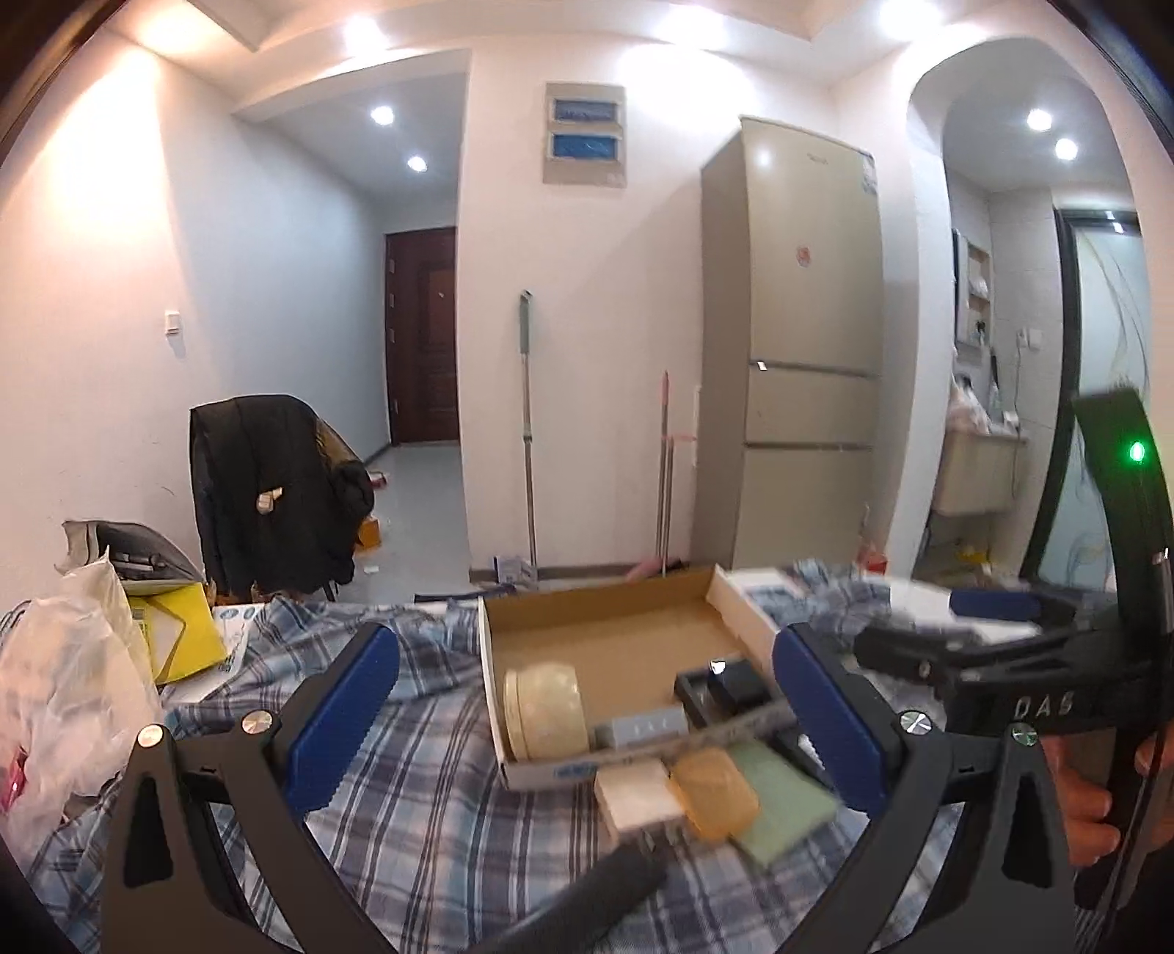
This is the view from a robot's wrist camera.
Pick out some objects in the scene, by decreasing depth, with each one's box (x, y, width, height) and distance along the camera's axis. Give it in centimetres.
1. orange plastic object: [357, 516, 25, 35]; 213.5 cm
2. white plastic bag: [946, 379, 45, 55]; 138.2 cm
3. black jacket: [189, 396, 184, 203]; 117.9 cm
4. beige refrigerator: [691, 118, 192, 450]; 111.5 cm
5. shallow cardboard box: [478, 568, 317, 222]; 39.9 cm
6. beige round container: [503, 663, 87, 98]; 24.9 cm
7. gray power strip: [594, 704, 95, 45]; 24.7 cm
8. orange plastic object: [669, 748, 92, 94]; 22.0 cm
9. green notebook: [727, 740, 113, 127]; 21.7 cm

